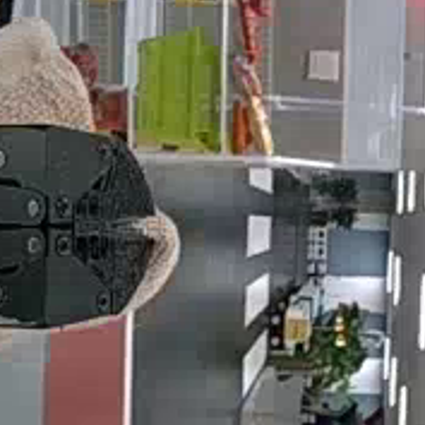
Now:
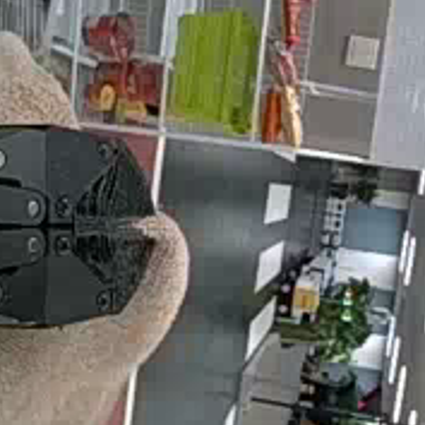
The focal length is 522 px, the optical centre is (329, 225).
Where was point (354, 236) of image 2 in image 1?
[338, 262]
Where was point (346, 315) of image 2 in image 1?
[340, 340]
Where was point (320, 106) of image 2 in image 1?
[288, 121]
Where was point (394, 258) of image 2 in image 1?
[381, 279]
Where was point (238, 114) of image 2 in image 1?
[207, 135]
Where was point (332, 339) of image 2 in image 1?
[328, 366]
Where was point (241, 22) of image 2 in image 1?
[200, 41]
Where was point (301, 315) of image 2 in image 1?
[294, 346]
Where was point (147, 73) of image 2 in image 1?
[112, 98]
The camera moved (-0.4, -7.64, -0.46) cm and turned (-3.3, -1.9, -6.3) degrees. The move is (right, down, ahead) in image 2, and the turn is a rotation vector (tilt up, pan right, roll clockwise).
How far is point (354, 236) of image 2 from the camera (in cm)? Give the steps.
Match in image 1: (338, 262)
Lens distortion: small
With the camera's turn undone = (338, 262) rotated by (3.3, 1.9, 6.3) degrees = (353, 234)
Disparity in y = 234 - 236 = -2 px, too small to triangulate
Estimated depth ≈ 1360.2 cm
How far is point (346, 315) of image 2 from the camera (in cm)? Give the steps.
Match in image 1: (340, 340)
Lens distortion: small
With the camera's turn undone = (340, 340) rotated by (3.3, 1.9, 6.3) degrees = (346, 310)
Disparity in y = 310 - 315 = -5 px, too small to triangulate
Estimated depth ≈ 951.3 cm
